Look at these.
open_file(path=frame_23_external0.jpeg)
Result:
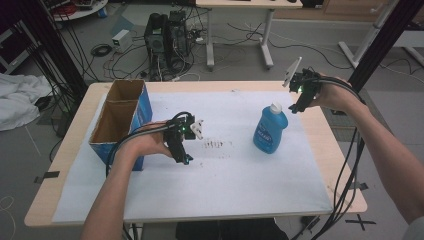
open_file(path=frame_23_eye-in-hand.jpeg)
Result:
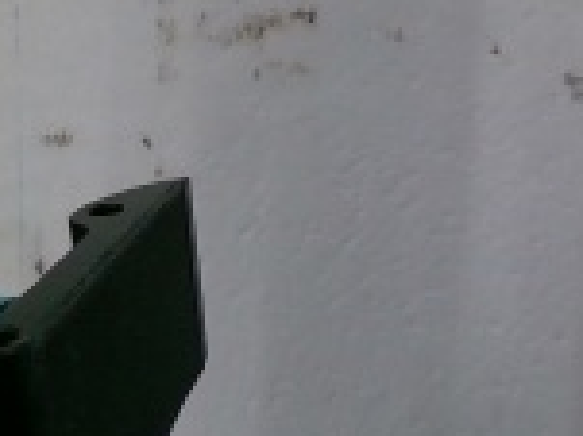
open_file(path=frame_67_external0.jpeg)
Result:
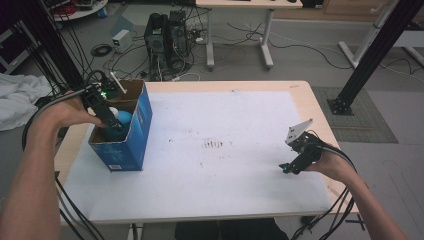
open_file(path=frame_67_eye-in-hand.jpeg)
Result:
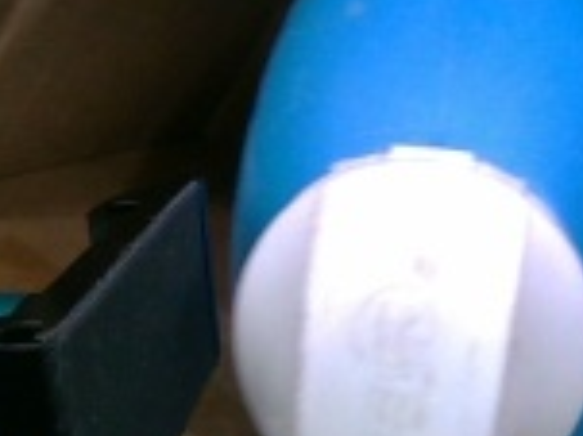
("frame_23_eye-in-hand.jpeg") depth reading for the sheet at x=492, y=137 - 17.9 cm
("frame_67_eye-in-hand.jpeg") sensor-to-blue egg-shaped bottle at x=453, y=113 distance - 9.6 cm
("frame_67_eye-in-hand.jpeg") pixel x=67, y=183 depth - 17.8 cm
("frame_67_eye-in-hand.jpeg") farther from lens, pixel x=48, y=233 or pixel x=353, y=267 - pixel x=48, y=233
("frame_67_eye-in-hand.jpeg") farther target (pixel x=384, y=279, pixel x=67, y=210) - pixel x=67, y=210
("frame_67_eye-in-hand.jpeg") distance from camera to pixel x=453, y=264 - 7.9 cm
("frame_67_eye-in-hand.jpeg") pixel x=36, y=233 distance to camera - 15.3 cm
